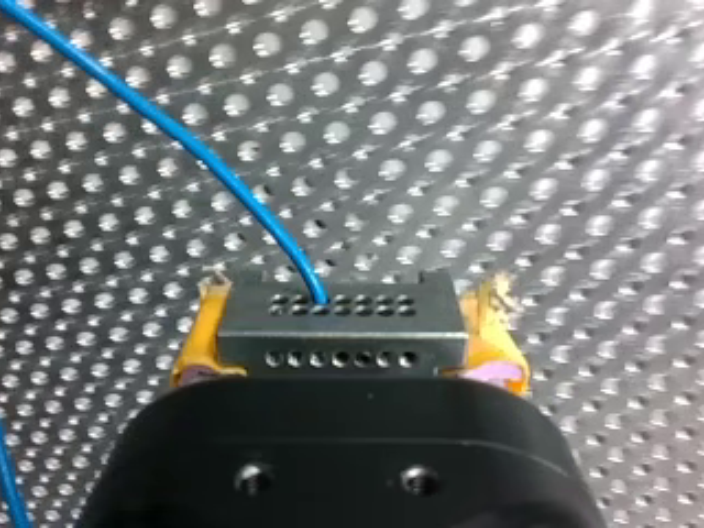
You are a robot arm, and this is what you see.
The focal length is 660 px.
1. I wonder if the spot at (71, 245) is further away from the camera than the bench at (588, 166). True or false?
true
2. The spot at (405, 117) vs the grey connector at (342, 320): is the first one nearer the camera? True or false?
false
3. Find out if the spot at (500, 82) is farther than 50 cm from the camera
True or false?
false
